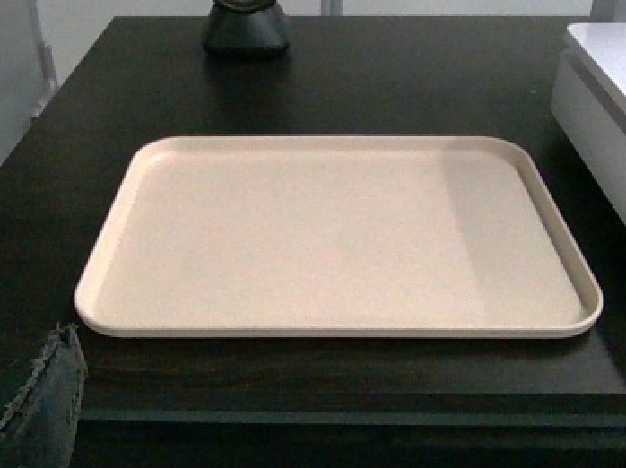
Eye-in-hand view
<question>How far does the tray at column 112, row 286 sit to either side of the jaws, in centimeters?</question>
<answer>12.8 centimeters left.</answer>
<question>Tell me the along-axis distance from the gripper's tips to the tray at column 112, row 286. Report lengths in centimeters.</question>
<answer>27.4 centimeters.</answer>
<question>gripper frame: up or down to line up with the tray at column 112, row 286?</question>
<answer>Down.</answer>
